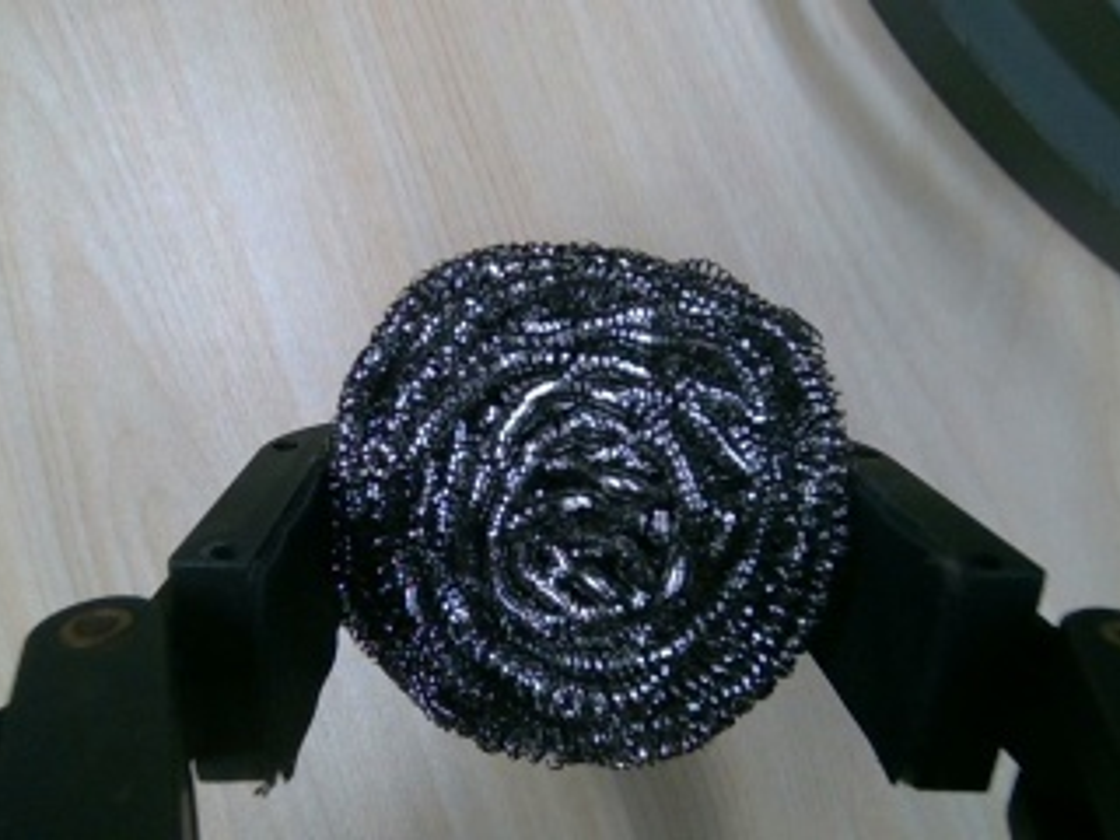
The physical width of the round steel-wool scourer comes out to 4.5 cm.
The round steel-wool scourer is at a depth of 6.3 cm.
